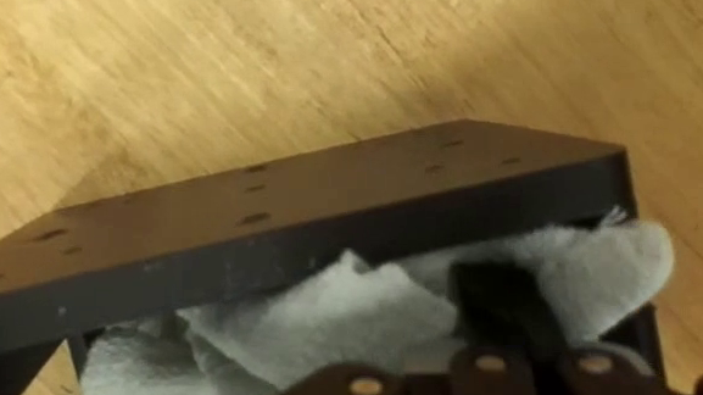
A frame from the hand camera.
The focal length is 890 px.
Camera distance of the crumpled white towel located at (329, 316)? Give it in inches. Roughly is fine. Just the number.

6

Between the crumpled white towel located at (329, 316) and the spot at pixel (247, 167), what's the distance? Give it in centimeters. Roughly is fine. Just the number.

13

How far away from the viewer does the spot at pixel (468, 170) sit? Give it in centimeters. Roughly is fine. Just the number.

18

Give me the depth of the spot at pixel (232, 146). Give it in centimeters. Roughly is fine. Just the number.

28

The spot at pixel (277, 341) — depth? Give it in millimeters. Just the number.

159

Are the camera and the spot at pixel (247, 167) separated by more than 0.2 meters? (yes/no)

Yes.

